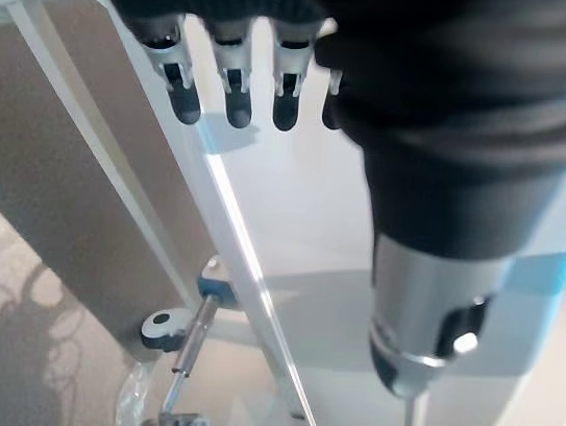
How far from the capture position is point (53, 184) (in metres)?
0.532

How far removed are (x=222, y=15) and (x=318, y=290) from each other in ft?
0.672

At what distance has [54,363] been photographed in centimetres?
54.9

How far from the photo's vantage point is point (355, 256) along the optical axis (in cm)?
21.6

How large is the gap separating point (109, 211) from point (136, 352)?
1.056 feet

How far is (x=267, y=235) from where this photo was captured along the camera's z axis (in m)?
0.230

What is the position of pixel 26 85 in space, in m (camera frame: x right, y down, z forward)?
(-0.384, -0.190, 0.488)

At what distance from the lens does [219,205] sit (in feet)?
0.731

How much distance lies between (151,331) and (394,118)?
28.69 inches

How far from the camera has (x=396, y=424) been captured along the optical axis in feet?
1.073

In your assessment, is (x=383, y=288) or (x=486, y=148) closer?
(x=486, y=148)

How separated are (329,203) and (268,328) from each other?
0.161 m

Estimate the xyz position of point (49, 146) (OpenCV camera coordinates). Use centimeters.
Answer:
(-37.7, -10.6, 52.3)

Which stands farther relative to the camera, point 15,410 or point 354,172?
point 15,410

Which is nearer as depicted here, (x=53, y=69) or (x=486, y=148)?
(x=486, y=148)

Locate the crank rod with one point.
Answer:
(187,349)

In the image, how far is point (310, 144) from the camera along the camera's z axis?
18.1 cm

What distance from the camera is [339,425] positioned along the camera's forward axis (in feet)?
1.223
